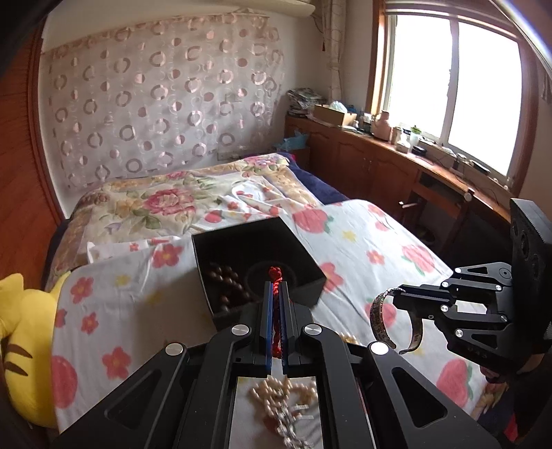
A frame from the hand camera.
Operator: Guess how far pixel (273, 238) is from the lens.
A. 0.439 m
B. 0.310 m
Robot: B
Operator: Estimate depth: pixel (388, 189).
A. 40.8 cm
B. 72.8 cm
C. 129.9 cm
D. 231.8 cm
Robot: C
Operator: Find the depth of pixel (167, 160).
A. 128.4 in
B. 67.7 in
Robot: B
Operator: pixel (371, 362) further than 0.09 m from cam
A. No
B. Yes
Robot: A
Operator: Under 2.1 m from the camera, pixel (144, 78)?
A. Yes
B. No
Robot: A
